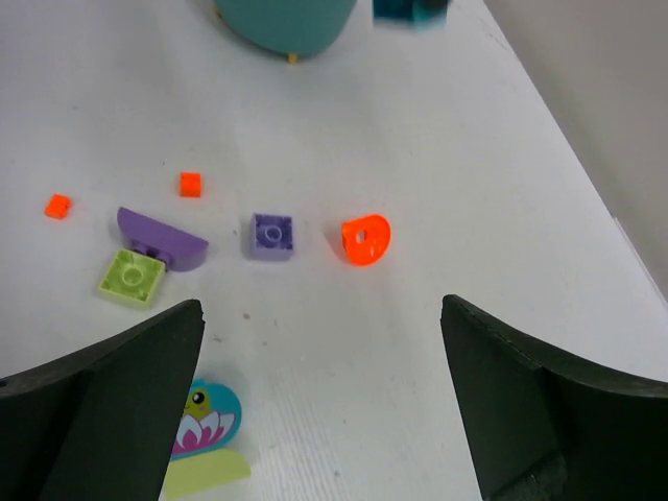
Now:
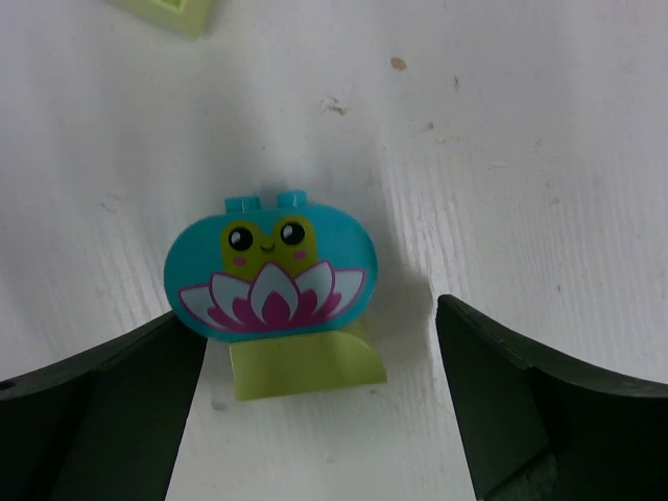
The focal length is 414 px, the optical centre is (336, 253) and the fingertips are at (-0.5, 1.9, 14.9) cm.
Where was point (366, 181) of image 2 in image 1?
[234, 373]
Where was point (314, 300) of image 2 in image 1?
[209, 432]
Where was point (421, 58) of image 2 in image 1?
[256, 313]
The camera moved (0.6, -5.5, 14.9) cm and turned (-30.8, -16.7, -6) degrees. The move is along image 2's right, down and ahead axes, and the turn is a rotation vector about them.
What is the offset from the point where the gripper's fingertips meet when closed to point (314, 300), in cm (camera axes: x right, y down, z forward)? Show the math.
Same point in image 1: (209, 432)
Lens distortion: small
With the camera's turn undone = (209, 432) rotated by (30.8, 16.7, 6) degrees = (335, 189)
Disparity in y = 189 − 300 = -111 px
Pixels from centre = 189 − 253 = -64 px
Depth = (focal length × move down − pixels from centre × move ahead) ÷ disparity = (414 × (-5.5) − (-64) × 14.9) ÷ (-111) = (-2277 − (-953.6)) ÷ (-111) = -1323.4 ÷ (-111) = 11.9 cm
Right of the camera = (x − centre x) × depth ÷ focal length = (314 − 336) × 11.9 ÷ 414 = -0.6 cm
Down from the camera = (y − centre y) × depth ÷ focal length = (300 − 253) × 11.9 ÷ 414 = 1.4 cm
Offset = (right, down, depth) − fingertips = (-0.6, 1.4, 11.9) − (-0.5, 1.9, 14.9) = (-0.1, -0.5, -3.0) cm
Would the fingertips close on that exact spot? no
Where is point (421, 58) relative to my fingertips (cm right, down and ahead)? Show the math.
Same point in image 1: (256, 313)
Lens distortion: small
With the camera's turn undone = (256, 313) rotated by (30.8, 16.7, 6) degrees = (386, 78)
Disparity in x = 386 − 421 = -35 px
Pixels from centre = 386 − 336 = 50 px
Depth = (focal length × move right − pixels from centre × move ahead) ÷ disparity = (414 × 0.6 − 50 × 14.9) ÷ (-35) = (248.4 − 745) ÷ (-35) = -496.6 ÷ (-35) = 14.2 cm
Right of the camera = (x − centre x) × depth ÷ focal length = (421 − 336) × 14.2 ÷ 414 = 2.9 cm
Down from the camera = (y − centre y) × depth ÷ focal length = (58 − 253) × 14.2 ÷ 414 = -6.7 cm
Offset = (right, down, depth) − fingertips = (2.9, -6.7, 14.2) − (-0.5, 1.9, 14.9) = (3.4, -8.6, -0.7) cm
Would the fingertips close on that exact spot? no
